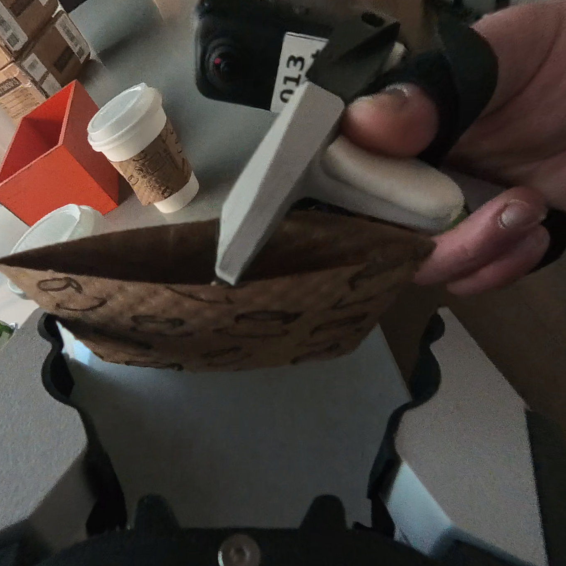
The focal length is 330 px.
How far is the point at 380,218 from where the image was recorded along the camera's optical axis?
108 mm

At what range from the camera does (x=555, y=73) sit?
131 mm

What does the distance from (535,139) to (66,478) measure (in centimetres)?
18.2

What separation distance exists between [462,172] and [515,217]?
1.43 inches

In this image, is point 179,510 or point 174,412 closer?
point 179,510

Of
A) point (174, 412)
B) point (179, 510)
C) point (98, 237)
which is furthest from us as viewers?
point (174, 412)

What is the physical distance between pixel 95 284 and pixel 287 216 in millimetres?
56

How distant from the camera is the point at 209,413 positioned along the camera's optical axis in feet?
0.792

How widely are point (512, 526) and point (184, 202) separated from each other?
0.421 m

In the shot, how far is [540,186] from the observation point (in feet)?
0.508

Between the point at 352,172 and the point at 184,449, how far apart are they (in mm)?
221

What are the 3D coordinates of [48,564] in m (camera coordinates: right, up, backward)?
(-0.034, -0.040, -0.039)

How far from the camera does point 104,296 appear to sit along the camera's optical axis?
0.295 ft

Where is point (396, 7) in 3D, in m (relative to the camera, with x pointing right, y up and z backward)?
(0.822, 2.061, -2.955)

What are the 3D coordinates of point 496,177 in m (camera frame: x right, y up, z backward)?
(0.088, 0.043, -0.160)

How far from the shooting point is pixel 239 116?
50.6 centimetres

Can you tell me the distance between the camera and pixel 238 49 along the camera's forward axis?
7.32 inches

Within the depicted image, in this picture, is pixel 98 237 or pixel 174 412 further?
pixel 174 412

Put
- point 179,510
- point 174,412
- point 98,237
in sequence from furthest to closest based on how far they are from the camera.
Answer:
point 174,412 → point 179,510 → point 98,237

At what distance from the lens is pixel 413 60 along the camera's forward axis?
0.390 feet

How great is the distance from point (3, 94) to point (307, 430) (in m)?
1.230

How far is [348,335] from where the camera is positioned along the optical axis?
4.81 inches
